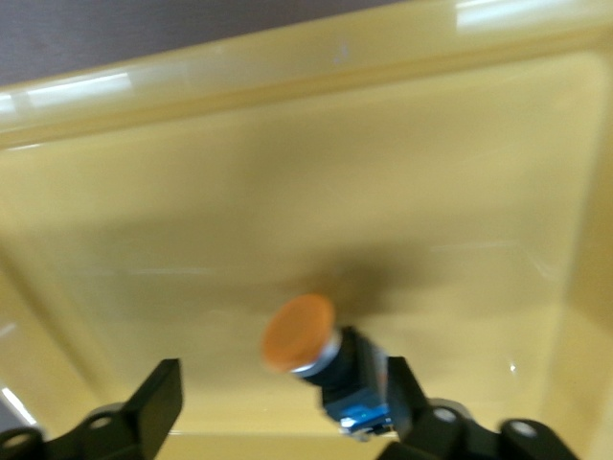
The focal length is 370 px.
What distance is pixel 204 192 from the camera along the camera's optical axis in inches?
6.49

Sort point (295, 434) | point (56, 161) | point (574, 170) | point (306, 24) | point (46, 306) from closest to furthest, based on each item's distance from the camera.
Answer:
point (306, 24), point (574, 170), point (56, 161), point (46, 306), point (295, 434)

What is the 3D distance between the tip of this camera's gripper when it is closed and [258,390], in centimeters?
8.3

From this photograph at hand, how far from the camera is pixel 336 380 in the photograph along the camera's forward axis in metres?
0.165

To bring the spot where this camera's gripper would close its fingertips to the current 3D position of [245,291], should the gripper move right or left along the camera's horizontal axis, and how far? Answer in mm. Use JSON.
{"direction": "left", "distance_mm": 22}

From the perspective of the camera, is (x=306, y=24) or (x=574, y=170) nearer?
(x=306, y=24)

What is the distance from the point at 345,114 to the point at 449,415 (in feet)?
0.348

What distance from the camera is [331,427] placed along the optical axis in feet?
0.800

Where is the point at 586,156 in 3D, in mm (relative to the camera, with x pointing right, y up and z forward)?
(103, 28, 135)

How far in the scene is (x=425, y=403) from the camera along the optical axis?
0.374 ft

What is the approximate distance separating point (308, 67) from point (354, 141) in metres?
0.036

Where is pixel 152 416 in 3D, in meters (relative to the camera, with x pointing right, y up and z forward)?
(-0.052, -0.062, 0.123)

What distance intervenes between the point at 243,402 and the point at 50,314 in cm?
13.0

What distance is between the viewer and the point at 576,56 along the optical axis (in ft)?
0.390

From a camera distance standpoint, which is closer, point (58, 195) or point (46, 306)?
point (58, 195)

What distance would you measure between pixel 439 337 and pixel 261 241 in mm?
104

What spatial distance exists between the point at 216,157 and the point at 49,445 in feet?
0.362

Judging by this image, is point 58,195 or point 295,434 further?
point 295,434

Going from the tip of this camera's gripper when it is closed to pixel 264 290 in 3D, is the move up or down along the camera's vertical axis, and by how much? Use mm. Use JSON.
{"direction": "up", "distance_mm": 29}

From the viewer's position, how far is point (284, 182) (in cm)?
15.8

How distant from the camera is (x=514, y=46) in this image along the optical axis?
116 millimetres

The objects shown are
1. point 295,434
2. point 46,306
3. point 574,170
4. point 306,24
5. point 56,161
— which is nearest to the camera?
point 306,24

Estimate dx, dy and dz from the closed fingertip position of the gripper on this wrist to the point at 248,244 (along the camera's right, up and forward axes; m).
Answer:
(-0.018, 0.053, 0.013)

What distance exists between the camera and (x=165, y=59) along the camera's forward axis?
0.125m

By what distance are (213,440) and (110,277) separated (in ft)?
0.475

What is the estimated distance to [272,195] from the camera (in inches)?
6.37

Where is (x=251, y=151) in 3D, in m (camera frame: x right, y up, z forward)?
(-0.024, 0.033, 0.153)
